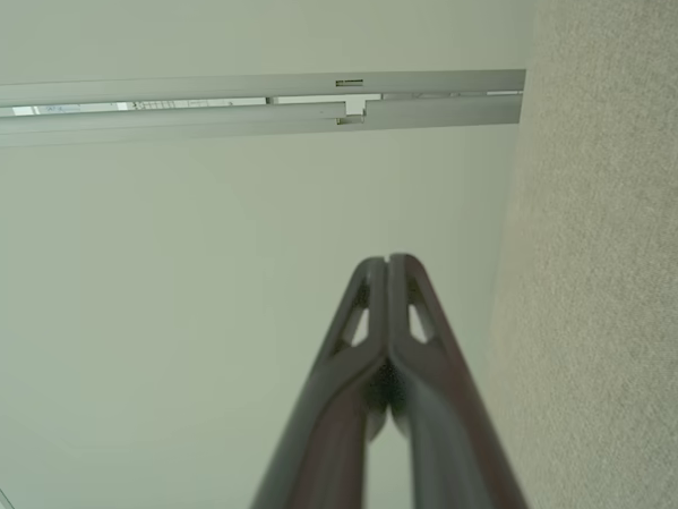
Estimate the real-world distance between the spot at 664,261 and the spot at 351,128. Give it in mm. roughly 522 mm
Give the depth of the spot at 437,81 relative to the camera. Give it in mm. roughly 666 mm
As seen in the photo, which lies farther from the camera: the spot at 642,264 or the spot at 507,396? the spot at 507,396
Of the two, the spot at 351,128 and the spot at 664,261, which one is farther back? the spot at 351,128
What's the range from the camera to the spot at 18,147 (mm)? roughly 722 mm
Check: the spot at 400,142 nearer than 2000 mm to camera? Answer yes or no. yes
